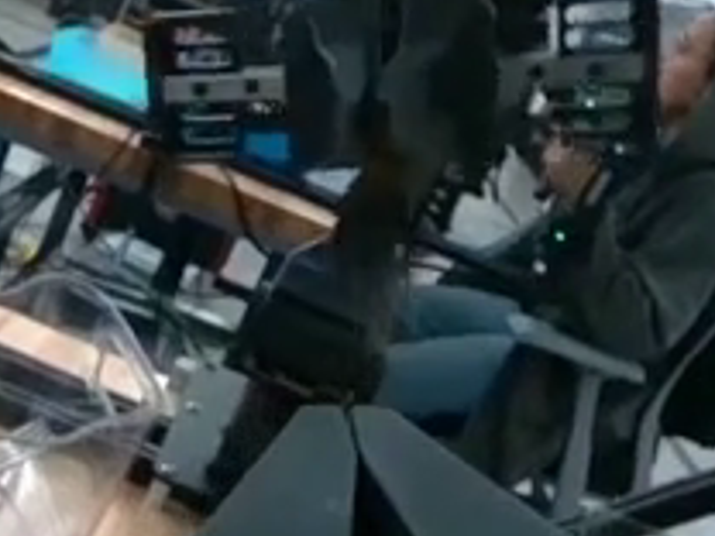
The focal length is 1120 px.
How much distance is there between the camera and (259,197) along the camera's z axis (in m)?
1.73

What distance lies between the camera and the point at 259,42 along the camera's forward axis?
1.388 ft

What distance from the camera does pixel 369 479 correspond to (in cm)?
8.9

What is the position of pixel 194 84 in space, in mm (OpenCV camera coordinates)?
(-64, -71, 425)

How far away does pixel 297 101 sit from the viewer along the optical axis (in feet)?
1.30

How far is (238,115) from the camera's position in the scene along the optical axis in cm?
42.8

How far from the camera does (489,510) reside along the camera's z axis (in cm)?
8.2

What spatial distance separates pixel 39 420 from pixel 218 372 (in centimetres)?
17.1

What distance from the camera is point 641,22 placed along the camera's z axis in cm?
40.7

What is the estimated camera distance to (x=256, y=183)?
176.5 cm

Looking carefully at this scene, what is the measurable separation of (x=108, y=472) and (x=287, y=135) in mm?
304

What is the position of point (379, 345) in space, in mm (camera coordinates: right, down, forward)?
(12, 47, 676)

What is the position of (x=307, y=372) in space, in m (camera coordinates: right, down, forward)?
(-0.031, 0.062, 0.661)

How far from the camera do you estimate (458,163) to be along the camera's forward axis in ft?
1.35
